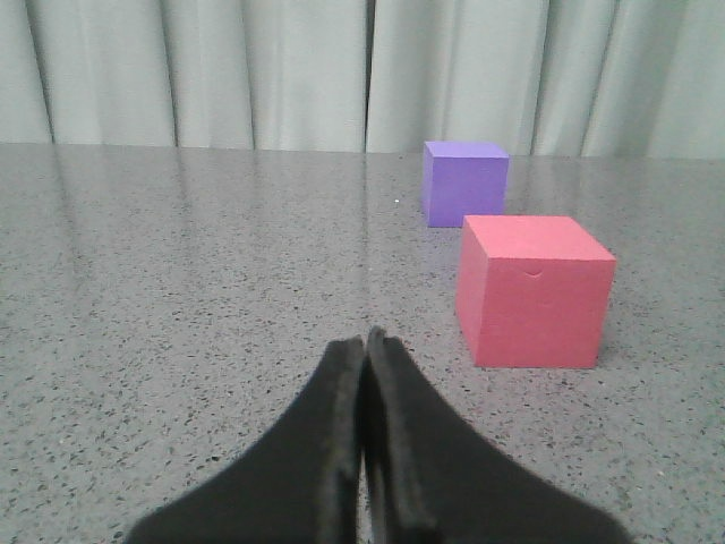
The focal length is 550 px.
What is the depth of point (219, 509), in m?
0.062
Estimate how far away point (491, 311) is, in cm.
26.8
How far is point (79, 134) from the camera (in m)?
0.706
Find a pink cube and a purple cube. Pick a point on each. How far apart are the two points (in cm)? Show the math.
Pink cube: at (535, 274), depth ≈ 26.0 cm
Purple cube: at (465, 172), depth ≈ 44.7 cm
Gap across the image ≈ 7.3 cm
Depth gap = 44.7 - 26.0 = 18.7 cm
Straight-line distance = √(gap across the image² + depth gap²) = √(7.3² + 18.7²) = 20.1 cm
